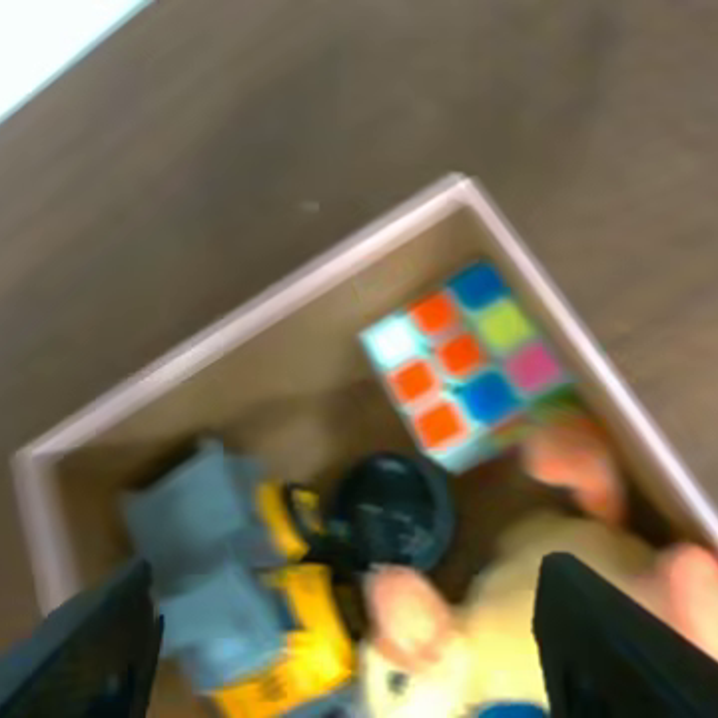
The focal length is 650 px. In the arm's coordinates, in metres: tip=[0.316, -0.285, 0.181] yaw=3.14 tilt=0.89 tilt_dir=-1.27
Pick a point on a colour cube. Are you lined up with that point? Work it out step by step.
Colour cube: pixel (463, 359)
Going straight down, the gripper lands at: (487, 606)
Offset right in the picture ≈ -0.002 m
Offset up in the picture ≈ 0.083 m
Picture right, in the arm's axes = (cos(yaw), sin(yaw)) = (cos(3.14), sin(3.14)) = (-1.000, 0.002)
Picture up, in the arm's axes = (-sin(yaw), cos(yaw)) = (-0.002, -1.000)
Move = offset right * picture right + offset up * picture up = -0.002 * (-1.000, 0.002) + 0.083 * (-0.002, -1.000) = (0.002, -0.083) m
Target = tip + move = (0.316, -0.285) + (0.002, -0.083) = (0.318, -0.368) m
Distance to move = sqrt(0.002^2 + (-0.083)^2) = 0.083 m
Lined up (within 0.02 m)? 0.083 >= 0.02, so no
